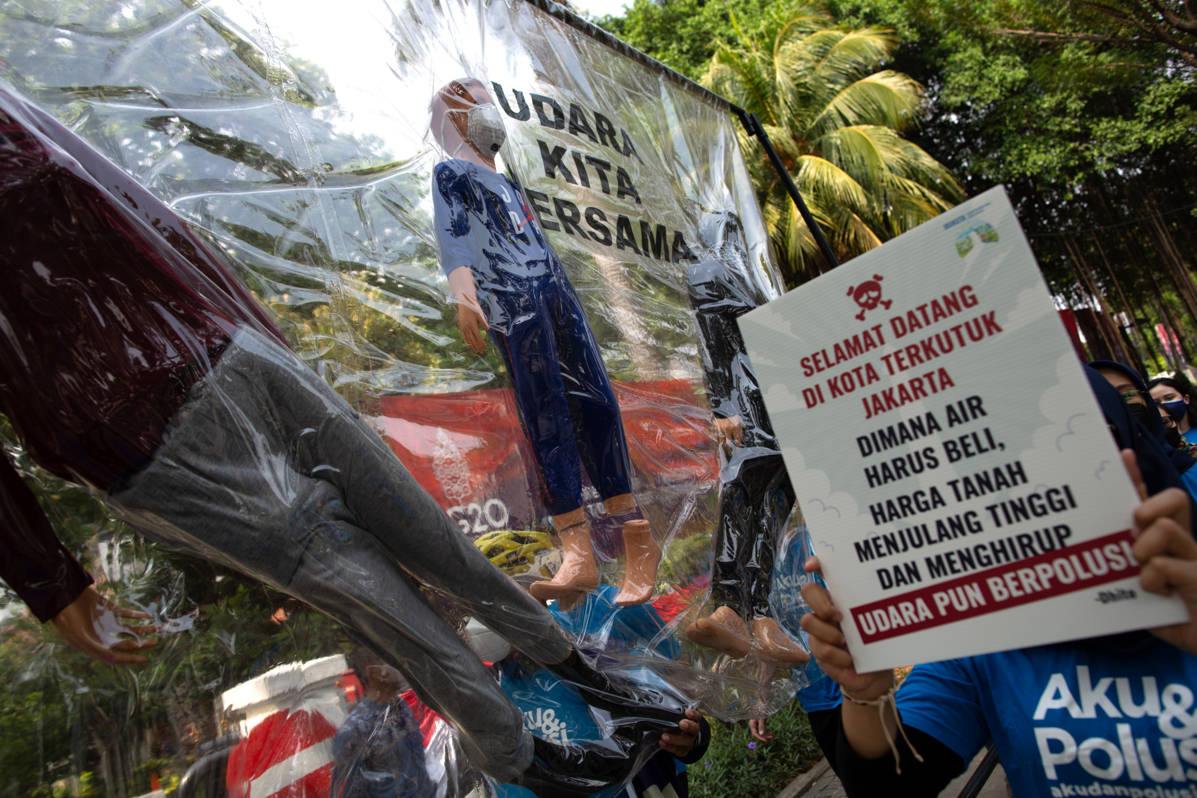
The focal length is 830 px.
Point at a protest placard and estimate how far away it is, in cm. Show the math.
Location: (952, 449)
Opposite edges: (869, 252), (1031, 643)
Size in the image = sqrt((1031 - 869)^2 + (643 - 252)^2) = 423 px
True size: about 64.0 cm
Depth = focal length * true size / size in the image = 830 * 64.0 / 423 = 125.6 cm
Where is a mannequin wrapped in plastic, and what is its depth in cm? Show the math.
Location: (535, 344)
Opposite edges: (445, 85), (625, 605)
Size in the image = sqrt((625 - 445)^2 + (605 - 85)^2) = 550 px
True size: about 136.6 cm
Depth = focal length * true size / size in the image = 830 * 136.6 / 550 = 206.1 cm
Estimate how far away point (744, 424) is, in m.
2.462
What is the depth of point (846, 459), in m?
1.325
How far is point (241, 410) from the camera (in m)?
1.506
